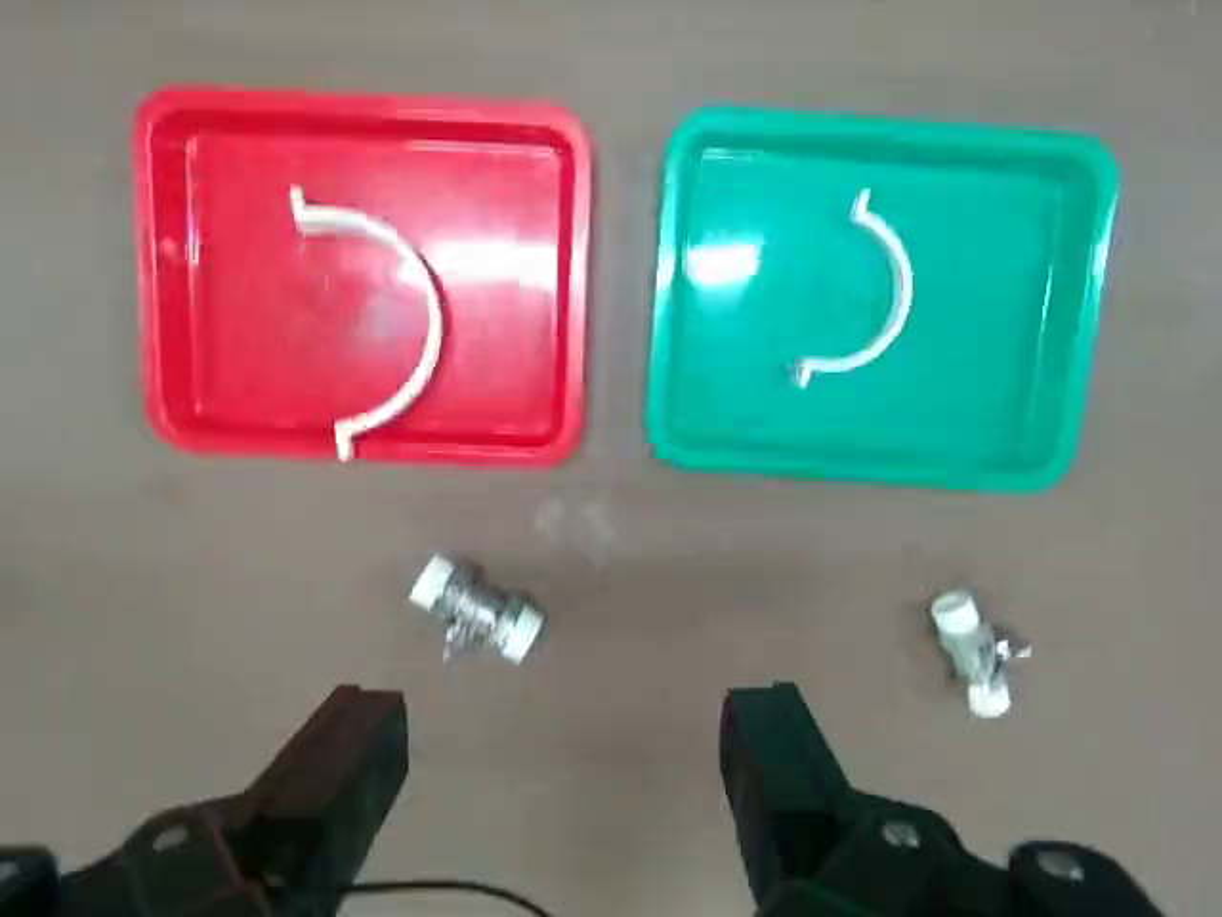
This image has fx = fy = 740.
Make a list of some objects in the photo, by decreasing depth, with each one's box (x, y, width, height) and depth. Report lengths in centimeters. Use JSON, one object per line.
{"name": "metal valve", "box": [409, 556, 135, 109], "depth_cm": 58.1}
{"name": "metal valve", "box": [930, 590, 101, 128], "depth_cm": 57.8}
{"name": "red plastic tray", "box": [134, 88, 458, 376], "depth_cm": 57.5}
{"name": "green plastic tray", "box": [645, 109, 474, 382], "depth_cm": 57.2}
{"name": "white curved handle", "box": [796, 187, 117, 201], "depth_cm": 56.2}
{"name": "white curved handle", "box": [288, 185, 155, 277], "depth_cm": 55.7}

